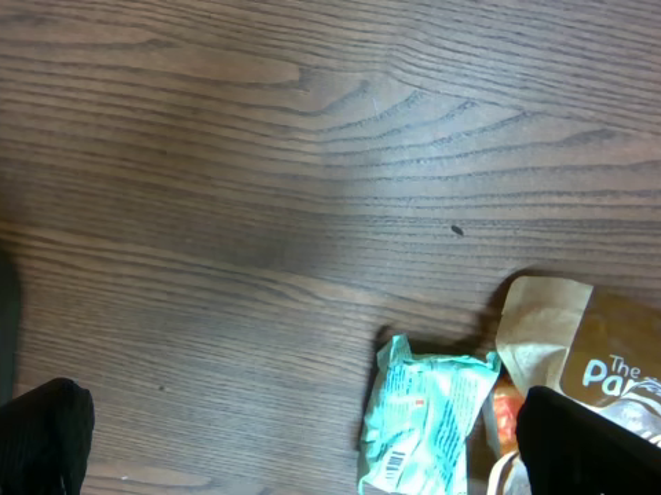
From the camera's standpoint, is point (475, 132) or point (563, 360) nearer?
point (563, 360)

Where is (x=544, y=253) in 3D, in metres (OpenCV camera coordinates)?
(0.133, 0.004, 0.287)

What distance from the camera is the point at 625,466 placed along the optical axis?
6.8 centimetres

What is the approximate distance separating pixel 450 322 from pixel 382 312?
0.148ft

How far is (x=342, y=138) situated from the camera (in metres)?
0.264

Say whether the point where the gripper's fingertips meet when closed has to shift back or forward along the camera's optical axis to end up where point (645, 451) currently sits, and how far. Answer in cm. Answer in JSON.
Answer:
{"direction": "back", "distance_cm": 2.6}

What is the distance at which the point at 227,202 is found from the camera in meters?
0.269

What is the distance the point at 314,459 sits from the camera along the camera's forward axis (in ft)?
1.028

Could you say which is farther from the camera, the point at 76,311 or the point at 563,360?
the point at 76,311

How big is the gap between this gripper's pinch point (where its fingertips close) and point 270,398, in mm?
219

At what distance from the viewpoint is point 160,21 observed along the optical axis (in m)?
0.244

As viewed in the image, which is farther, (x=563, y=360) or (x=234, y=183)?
(x=234, y=183)

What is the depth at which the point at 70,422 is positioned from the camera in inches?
3.42

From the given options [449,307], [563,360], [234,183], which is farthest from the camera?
[449,307]

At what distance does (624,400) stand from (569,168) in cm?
13.2

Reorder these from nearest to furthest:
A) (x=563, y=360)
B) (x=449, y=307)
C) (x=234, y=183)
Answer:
(x=563, y=360)
(x=234, y=183)
(x=449, y=307)

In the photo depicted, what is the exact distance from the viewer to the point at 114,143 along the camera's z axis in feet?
0.843

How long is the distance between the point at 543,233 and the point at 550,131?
61 mm

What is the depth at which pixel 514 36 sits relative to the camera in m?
0.256

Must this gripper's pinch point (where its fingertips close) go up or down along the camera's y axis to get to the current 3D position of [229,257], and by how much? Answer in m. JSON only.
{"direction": "up", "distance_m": 0.027}

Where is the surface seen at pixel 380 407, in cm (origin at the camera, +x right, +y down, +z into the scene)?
(3.1, 10.0, 28.0)

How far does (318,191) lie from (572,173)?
0.152 meters

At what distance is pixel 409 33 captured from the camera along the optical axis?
0.253 metres

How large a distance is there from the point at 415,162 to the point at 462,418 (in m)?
0.157

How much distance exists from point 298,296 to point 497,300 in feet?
0.418

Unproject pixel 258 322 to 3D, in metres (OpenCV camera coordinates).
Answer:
(-0.047, 0.049, 0.288)

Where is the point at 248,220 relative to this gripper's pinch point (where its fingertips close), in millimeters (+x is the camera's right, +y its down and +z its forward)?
(-43, -50, 177)
